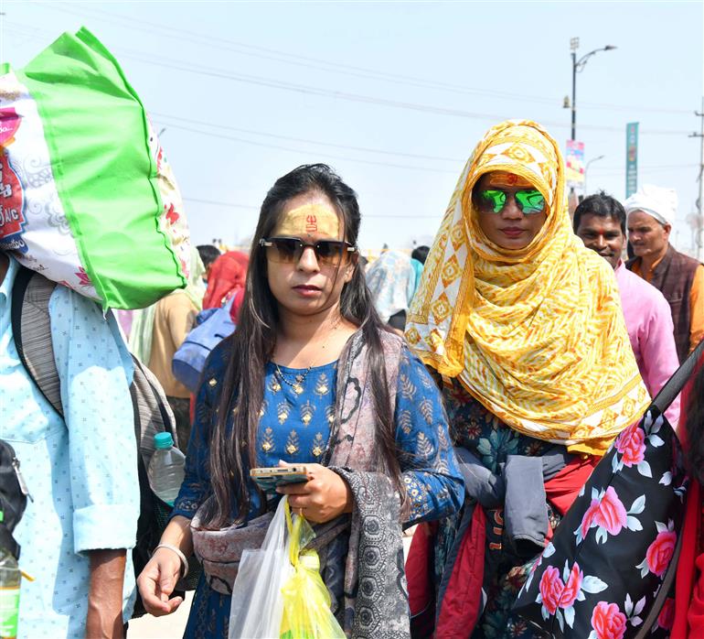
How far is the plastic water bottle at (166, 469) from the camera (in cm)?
270.5
